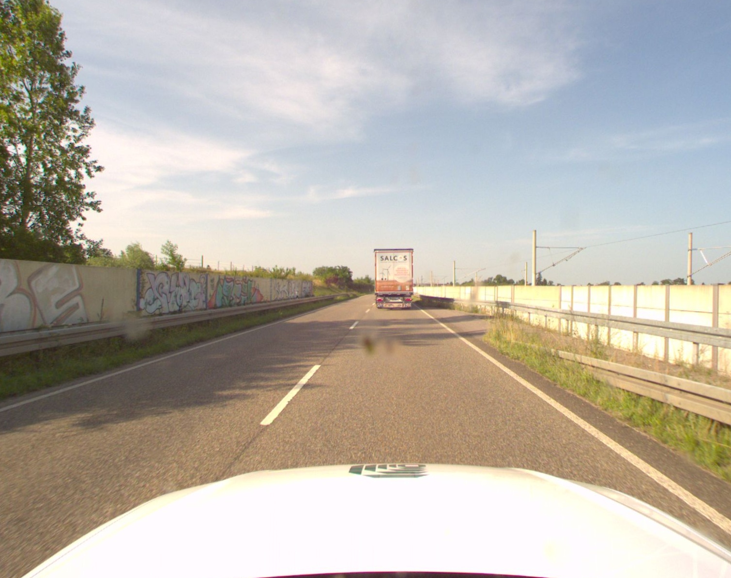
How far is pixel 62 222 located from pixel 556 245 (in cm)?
3357

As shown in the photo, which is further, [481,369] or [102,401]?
[481,369]

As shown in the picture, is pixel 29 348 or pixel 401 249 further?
pixel 401 249

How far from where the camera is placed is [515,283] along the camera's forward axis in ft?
118

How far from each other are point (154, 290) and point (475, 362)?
41.9 ft

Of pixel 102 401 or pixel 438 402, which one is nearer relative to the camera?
pixel 438 402

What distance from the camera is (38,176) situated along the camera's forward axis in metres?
17.5

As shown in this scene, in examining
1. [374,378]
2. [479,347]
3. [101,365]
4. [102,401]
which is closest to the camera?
[102,401]

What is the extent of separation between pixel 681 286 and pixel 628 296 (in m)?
4.01

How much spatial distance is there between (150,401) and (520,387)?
5.21 m

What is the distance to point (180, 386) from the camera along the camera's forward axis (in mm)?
7406

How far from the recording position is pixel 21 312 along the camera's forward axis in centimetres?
1116

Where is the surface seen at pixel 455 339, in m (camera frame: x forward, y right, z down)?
(13.05, 2.54, 1.39)

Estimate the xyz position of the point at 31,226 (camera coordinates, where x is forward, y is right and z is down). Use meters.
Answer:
(16.46, -11.36, -2.11)

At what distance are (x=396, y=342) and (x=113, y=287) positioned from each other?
900 centimetres

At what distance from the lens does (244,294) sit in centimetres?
2772

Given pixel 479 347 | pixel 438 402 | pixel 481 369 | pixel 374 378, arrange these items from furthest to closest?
pixel 479 347, pixel 481 369, pixel 374 378, pixel 438 402

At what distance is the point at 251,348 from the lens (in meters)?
11.9

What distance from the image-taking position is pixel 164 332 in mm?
13471

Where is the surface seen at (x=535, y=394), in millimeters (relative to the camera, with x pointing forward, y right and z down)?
(6390, 2356, 1426)

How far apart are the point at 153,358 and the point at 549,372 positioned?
8.15 m

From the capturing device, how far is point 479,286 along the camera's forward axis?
59200 mm

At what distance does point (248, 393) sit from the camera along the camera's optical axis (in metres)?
6.90
